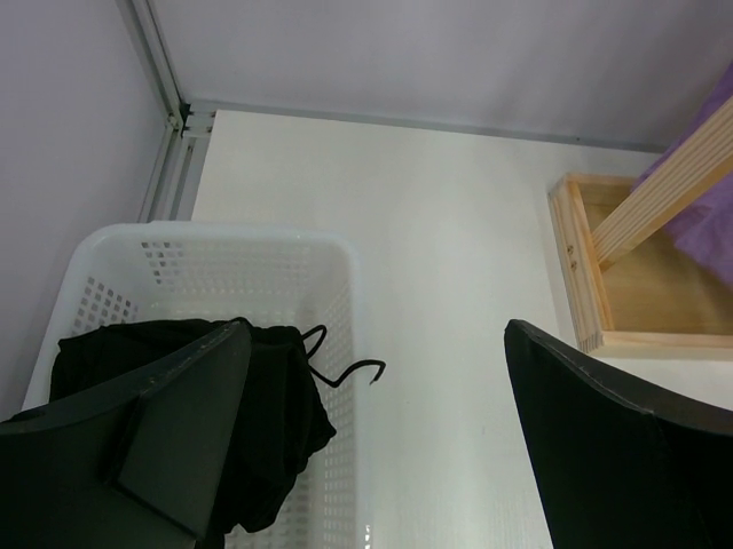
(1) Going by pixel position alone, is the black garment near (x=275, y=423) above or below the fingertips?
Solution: Below.
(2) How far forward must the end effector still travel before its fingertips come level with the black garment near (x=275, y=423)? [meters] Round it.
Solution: 0.04 m.
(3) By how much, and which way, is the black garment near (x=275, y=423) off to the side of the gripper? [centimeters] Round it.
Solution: 7 cm left.
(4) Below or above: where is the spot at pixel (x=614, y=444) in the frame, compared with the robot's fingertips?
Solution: Below.
